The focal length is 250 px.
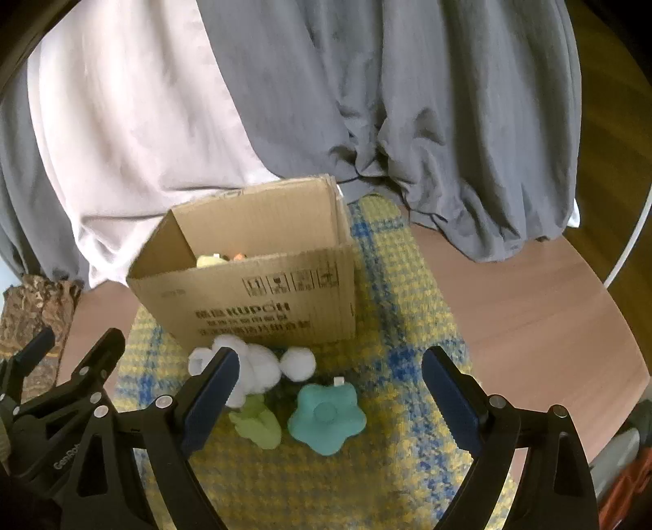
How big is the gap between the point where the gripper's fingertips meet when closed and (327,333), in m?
0.157

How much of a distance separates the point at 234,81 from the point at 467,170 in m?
0.463

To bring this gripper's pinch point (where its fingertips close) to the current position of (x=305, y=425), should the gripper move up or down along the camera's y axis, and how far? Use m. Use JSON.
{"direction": "down", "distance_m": 0.106}

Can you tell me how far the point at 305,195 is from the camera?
1.018 feet

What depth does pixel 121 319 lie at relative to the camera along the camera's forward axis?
36.9cm

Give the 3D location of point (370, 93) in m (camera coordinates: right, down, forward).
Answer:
(0.073, -0.339, 0.360)

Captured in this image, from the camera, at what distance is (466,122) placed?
0.348 metres

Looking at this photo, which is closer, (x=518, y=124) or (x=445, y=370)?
(x=445, y=370)

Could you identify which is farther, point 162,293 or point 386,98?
point 386,98

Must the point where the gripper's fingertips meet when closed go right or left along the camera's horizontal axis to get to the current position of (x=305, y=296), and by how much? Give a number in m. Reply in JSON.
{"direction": "left", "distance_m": 0.024}

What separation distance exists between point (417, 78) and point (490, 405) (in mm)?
400

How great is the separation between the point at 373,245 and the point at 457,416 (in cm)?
37.4

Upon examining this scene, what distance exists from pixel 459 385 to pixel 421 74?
0.398 metres

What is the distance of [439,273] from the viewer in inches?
14.94

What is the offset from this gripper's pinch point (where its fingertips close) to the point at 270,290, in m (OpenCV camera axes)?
(-0.055, -0.027, 0.091)

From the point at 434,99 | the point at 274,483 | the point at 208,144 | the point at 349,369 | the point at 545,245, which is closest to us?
the point at 274,483

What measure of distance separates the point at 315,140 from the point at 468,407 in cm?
42.7

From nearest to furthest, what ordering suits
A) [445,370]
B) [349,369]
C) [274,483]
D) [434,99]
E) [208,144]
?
1. [445,370]
2. [274,483]
3. [349,369]
4. [434,99]
5. [208,144]

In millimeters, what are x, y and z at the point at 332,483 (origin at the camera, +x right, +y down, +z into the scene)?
(2, 202, 191)

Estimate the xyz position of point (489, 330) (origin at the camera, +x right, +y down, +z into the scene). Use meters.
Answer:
(0.222, 0.069, 0.297)

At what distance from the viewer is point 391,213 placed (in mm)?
491

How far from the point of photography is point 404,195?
1.609 ft

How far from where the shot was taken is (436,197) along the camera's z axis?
1.374 feet

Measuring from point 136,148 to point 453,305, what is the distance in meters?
0.605

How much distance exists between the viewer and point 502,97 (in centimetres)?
23.6

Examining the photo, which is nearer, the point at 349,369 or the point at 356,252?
the point at 349,369

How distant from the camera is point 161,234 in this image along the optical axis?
27.3 cm
